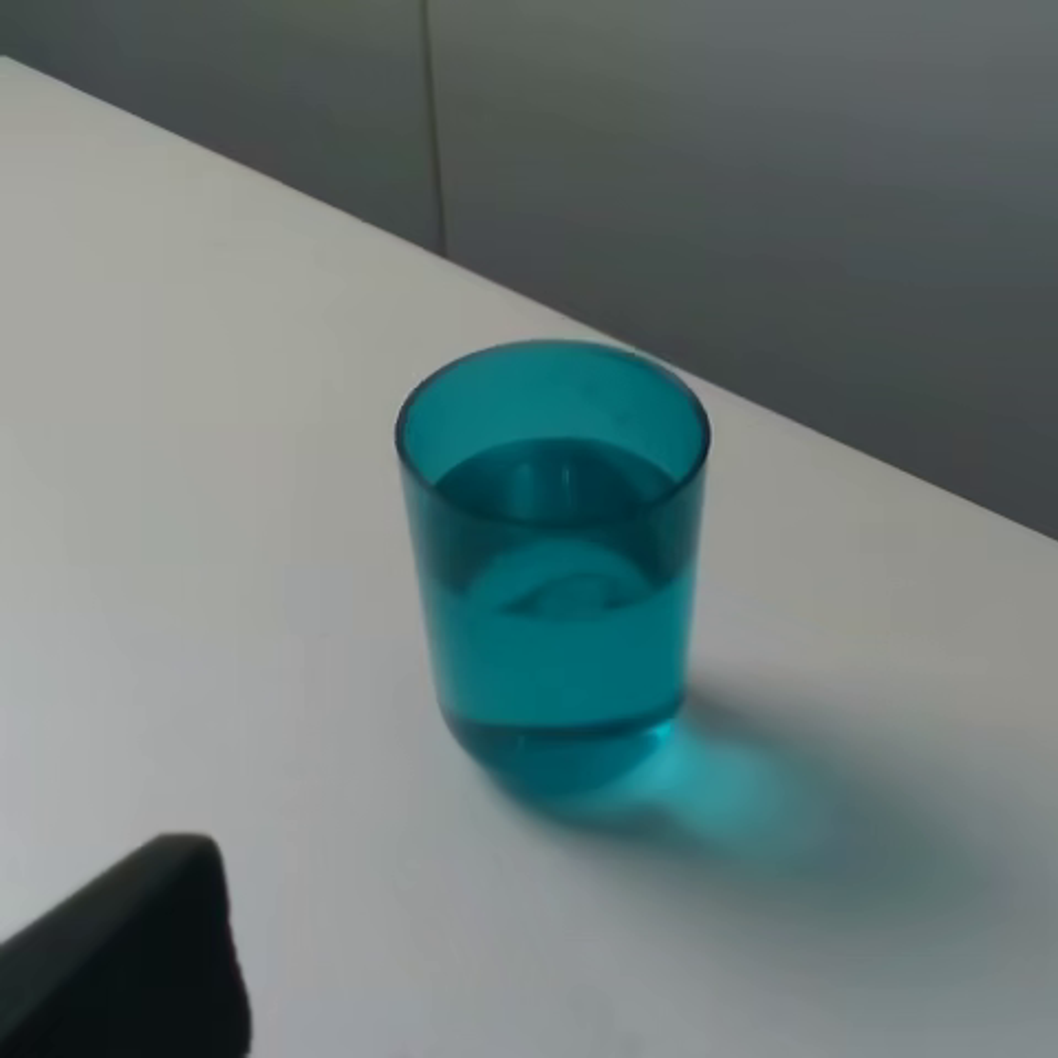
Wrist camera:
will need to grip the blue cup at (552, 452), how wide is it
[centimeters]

About 6.3 cm

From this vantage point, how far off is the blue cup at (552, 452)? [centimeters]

About 33.3 cm

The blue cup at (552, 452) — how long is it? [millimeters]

About 112 mm

